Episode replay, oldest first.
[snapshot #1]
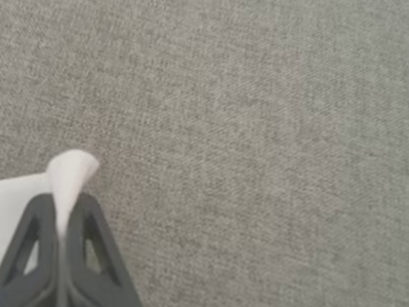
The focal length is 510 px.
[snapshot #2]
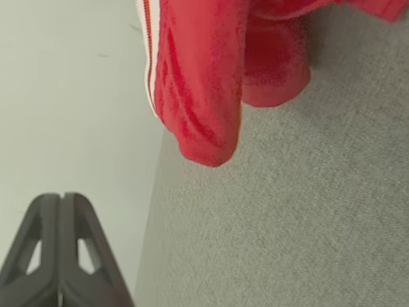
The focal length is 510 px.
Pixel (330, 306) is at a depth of 21.5 cm.
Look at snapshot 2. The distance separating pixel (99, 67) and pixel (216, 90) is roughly 44.9 cm.
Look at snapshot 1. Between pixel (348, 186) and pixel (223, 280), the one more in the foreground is pixel (223, 280).
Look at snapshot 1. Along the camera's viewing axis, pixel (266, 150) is 13.5 cm out.
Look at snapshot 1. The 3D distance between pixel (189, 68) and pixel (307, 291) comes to 6.2 cm.
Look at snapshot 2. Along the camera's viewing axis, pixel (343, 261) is 20.8 cm out.
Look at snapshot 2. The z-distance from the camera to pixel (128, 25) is 57.1 cm.
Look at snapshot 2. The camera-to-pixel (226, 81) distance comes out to 16.4 cm.
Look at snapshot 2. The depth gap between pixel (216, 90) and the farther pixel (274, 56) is 2.8 cm.
